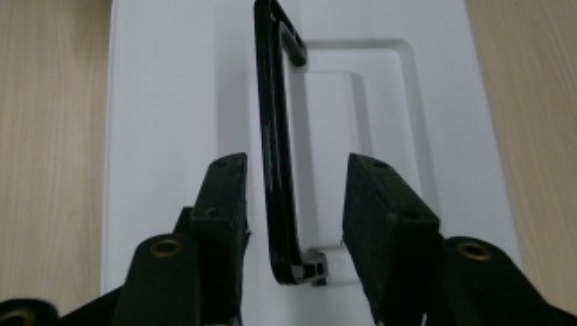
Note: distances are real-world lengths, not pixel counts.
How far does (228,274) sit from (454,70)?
16.2 cm

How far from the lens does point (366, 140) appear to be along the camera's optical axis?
0.596 ft

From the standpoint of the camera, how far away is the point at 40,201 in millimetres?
289

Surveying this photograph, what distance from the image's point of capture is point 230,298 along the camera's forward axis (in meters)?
0.08

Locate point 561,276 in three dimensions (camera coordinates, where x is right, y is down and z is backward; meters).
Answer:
(0.217, 0.091, -0.329)

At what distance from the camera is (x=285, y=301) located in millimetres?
157

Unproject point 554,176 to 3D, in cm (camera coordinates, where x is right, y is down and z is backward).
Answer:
(22.6, 1.1, -35.0)

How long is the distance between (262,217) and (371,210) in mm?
84

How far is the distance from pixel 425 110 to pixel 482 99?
0.03 metres

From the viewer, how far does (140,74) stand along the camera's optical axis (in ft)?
0.57

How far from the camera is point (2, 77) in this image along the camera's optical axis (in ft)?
1.01

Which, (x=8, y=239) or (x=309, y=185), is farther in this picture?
(x=8, y=239)

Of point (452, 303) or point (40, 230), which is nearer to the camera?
point (452, 303)

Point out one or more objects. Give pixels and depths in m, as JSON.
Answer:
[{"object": "black carry handle", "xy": [278, 131], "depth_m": 0.136}, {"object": "lid", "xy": [454, 76], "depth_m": 0.193}]

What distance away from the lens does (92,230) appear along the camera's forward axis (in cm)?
29.0

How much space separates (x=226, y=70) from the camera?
0.18m

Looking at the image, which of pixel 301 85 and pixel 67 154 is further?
pixel 67 154

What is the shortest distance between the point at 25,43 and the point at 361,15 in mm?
292
